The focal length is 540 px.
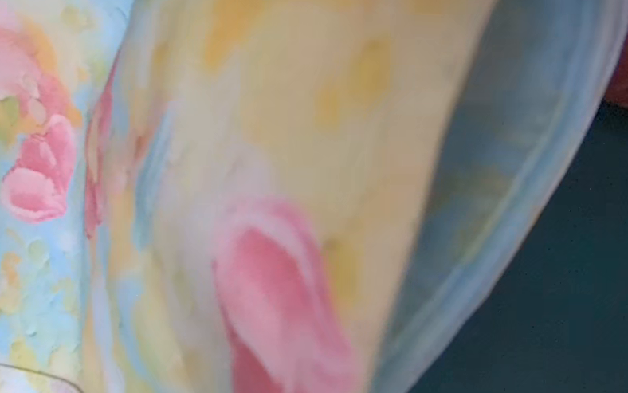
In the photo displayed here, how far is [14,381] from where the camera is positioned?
0.640ft

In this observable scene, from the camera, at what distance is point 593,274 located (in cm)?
23.4

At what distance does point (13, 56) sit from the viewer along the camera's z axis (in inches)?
7.61

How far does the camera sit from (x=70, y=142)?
0.197 meters

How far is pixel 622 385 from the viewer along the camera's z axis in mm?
234

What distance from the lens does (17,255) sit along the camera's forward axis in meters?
0.196
